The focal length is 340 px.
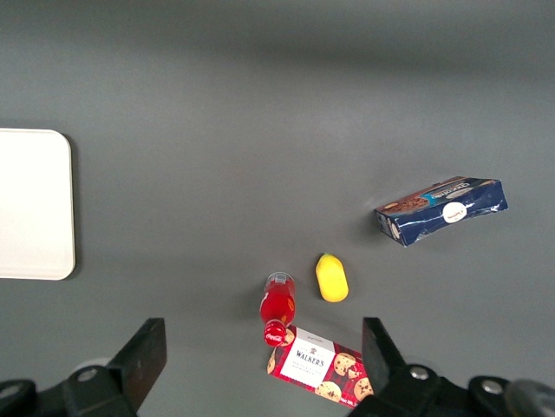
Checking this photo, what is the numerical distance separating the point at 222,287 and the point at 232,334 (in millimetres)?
93

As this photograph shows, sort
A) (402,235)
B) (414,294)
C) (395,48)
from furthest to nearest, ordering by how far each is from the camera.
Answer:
1. (414,294)
2. (395,48)
3. (402,235)

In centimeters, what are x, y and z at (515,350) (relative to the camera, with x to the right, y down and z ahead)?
(43.1, 26.1, 60.9)

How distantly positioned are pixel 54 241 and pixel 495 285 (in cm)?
80.1

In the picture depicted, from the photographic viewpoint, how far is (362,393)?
0.57m

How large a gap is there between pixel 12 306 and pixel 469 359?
33.66 inches

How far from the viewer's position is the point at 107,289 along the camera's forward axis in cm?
61.0

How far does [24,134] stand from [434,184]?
72.1cm

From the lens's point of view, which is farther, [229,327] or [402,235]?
[229,327]

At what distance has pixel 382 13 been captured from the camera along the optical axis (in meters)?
0.55

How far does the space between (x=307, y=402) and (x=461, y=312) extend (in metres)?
0.33

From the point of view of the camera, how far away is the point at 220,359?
24.46 inches

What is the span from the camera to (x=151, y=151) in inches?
22.88

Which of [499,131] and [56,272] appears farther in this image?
[56,272]

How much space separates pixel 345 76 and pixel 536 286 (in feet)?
1.66

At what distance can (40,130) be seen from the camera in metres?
0.58

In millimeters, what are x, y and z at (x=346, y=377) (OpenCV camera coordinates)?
(112, 291, 573)

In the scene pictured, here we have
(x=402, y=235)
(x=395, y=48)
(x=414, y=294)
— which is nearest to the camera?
(x=402, y=235)

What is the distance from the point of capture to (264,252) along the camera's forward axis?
0.60 m

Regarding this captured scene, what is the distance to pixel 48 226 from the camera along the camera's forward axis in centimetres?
59.7

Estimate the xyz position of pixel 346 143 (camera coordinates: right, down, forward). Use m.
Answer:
(0.111, -0.112, 0.574)

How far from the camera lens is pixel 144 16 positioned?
557mm

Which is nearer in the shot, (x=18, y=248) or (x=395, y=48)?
(x=395, y=48)
